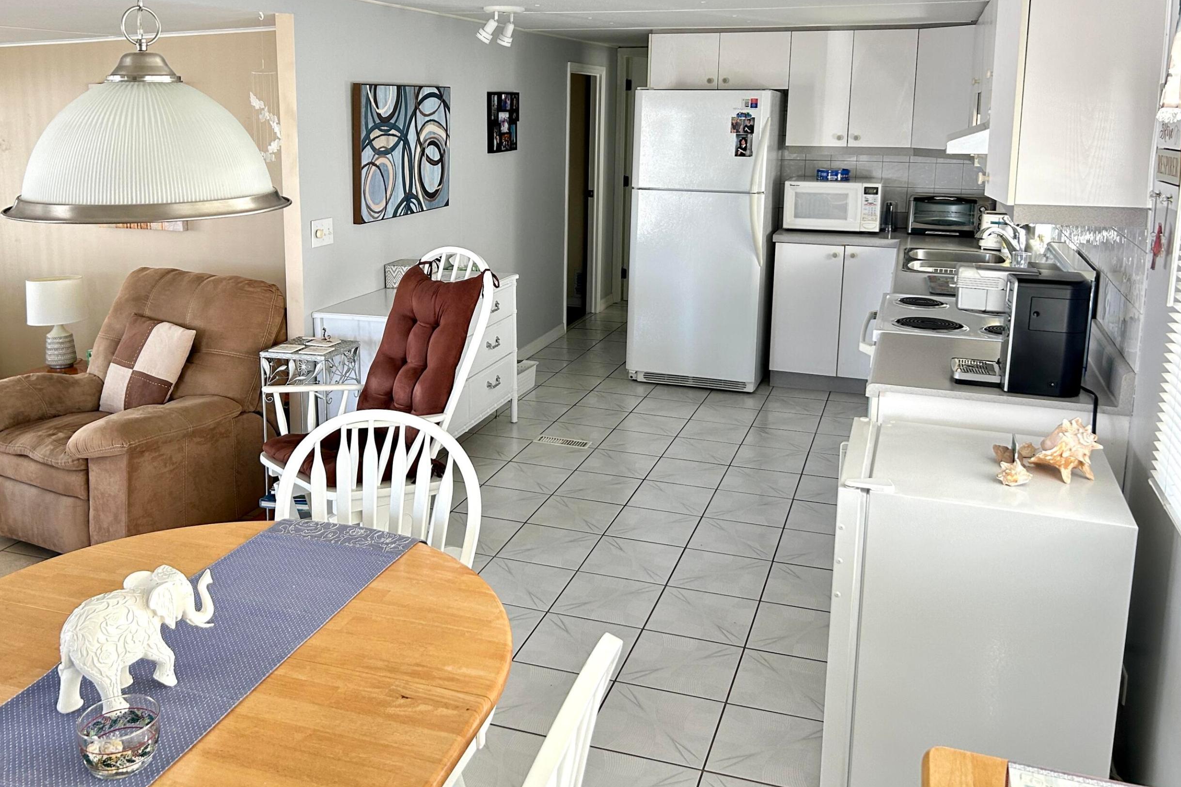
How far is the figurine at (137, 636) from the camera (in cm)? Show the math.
Opposite edges: (62, 626), (211, 626)
Physical size: about 23.9 cm
Apparent size = 211 - 62 = 149 px
Focal length: about 1050 px
Distance = focal length * physical size / apparent size = 1050 * 23.9 / 149 = 168.4 cm
